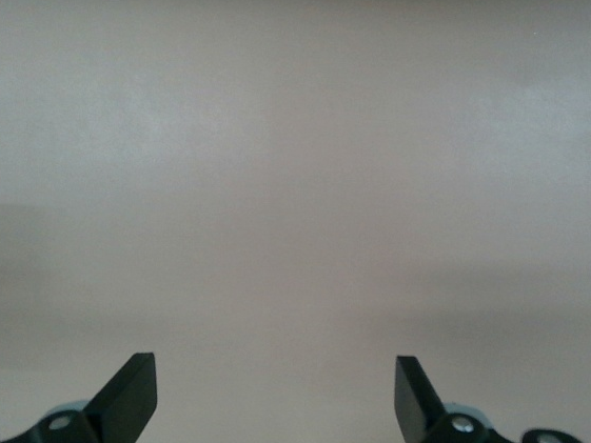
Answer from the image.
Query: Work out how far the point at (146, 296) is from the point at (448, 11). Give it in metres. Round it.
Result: 0.60 meters.
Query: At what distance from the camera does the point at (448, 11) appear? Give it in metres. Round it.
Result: 0.55 meters.
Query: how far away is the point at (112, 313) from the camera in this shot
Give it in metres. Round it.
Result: 0.62 meters.
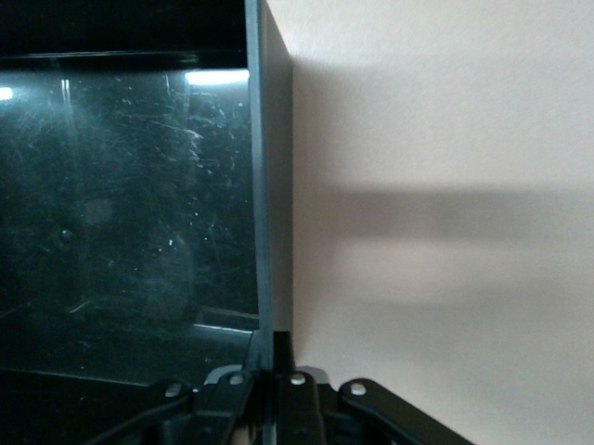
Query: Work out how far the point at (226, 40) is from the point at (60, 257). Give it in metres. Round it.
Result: 0.17 meters.
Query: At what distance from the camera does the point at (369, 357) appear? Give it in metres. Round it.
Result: 0.24 meters.
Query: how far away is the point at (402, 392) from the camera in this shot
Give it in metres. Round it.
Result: 0.25 meters.
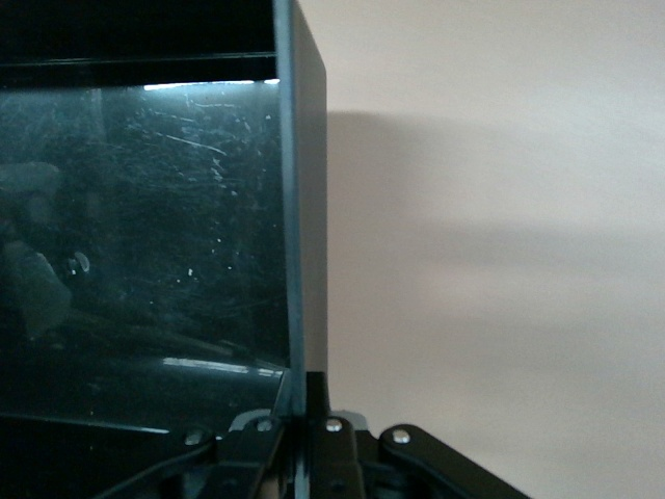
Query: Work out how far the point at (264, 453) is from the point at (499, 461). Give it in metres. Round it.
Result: 0.32 meters.
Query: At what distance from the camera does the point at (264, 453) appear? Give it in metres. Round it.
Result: 0.10 meters.
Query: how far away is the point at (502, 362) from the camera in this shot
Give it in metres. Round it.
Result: 0.33 meters.
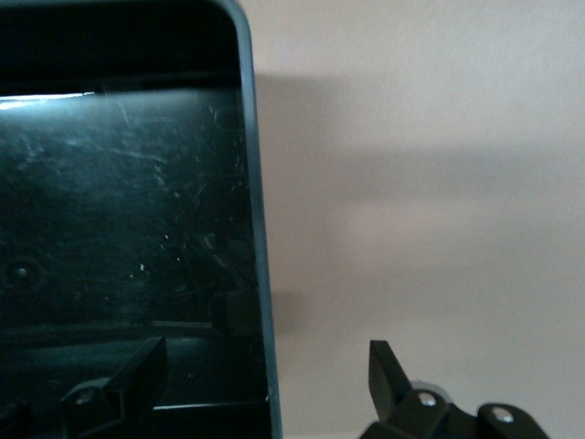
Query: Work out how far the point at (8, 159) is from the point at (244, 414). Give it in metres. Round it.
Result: 0.22 meters.
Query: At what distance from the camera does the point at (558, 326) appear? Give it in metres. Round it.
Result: 0.25 meters.
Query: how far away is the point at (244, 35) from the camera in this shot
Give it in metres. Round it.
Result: 0.10 meters.
